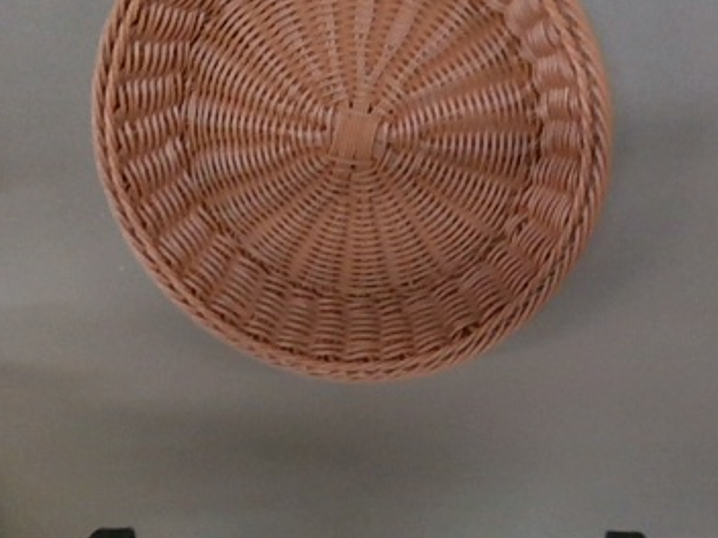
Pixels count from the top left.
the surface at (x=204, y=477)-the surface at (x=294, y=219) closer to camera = the surface at (x=294, y=219)
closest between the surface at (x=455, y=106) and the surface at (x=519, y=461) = the surface at (x=455, y=106)
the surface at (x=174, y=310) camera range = 56.0 cm
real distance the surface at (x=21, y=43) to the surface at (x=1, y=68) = 2.2 cm
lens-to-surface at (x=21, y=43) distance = 51.1 cm
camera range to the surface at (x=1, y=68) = 51.9 cm
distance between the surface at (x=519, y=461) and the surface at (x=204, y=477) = 23.6 cm
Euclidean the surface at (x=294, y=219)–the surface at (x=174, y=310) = 11.5 cm
